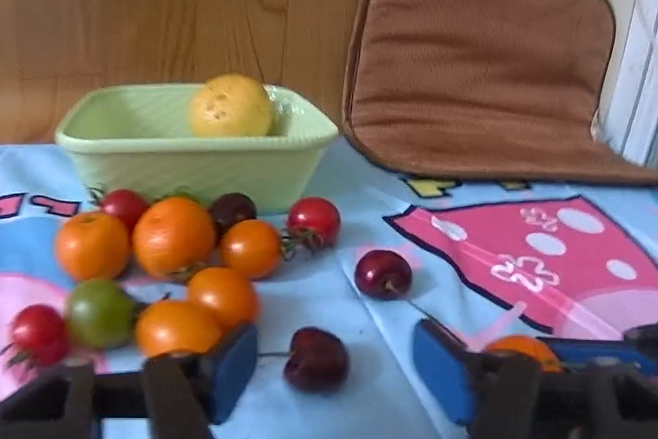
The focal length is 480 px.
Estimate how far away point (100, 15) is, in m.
0.367
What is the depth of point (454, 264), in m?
0.262
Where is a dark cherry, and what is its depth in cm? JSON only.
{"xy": [316, 358], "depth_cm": 16.7}
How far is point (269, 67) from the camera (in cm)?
45.5
